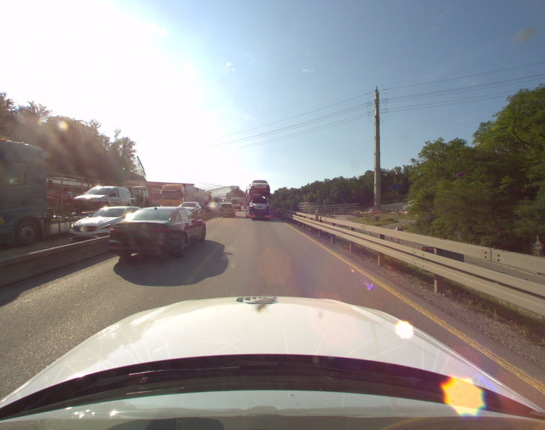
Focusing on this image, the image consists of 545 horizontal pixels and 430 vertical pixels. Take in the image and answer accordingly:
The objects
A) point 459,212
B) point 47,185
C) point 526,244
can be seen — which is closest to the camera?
point 47,185

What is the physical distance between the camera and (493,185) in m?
52.8

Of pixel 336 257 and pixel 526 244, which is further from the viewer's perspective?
pixel 526 244

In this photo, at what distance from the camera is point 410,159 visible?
76.0m

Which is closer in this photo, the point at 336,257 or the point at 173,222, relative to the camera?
the point at 173,222

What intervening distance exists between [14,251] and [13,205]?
1627mm

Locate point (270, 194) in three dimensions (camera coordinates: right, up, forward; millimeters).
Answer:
(-270, 1910, 23501)

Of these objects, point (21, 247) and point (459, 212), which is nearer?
point (21, 247)

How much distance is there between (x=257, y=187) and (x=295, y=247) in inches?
562

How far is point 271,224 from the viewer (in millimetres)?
17728

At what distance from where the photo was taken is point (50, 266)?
549cm

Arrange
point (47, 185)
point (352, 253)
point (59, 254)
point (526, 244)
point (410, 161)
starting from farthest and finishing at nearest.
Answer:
point (410, 161)
point (526, 244)
point (47, 185)
point (352, 253)
point (59, 254)

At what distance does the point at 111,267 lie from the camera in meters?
5.85

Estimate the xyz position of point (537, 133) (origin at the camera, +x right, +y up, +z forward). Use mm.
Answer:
(46476, 14282, 47760)

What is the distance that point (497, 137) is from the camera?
2167 inches

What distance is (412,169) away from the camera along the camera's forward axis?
7797 centimetres

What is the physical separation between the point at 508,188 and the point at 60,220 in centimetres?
7113

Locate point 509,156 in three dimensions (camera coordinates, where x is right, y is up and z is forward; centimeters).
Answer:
(4996, 1235, 5723)

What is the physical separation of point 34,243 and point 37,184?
87.2 inches

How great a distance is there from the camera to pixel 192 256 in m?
7.08

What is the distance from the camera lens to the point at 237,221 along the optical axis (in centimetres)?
2140

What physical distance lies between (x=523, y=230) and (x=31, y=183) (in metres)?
49.8

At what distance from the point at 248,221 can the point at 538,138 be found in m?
54.2
